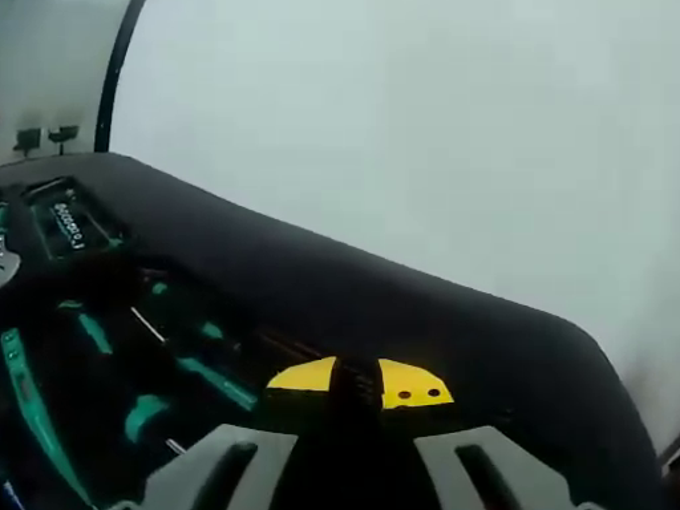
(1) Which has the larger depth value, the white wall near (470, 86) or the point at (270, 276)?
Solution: the white wall near (470, 86)
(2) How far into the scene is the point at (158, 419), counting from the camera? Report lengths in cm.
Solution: approximately 7.8 cm
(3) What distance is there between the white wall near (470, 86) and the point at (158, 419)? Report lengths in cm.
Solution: approximately 38.8 cm
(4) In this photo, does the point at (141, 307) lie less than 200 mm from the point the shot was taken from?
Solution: yes
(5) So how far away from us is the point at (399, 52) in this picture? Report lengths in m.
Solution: approximately 0.278 m
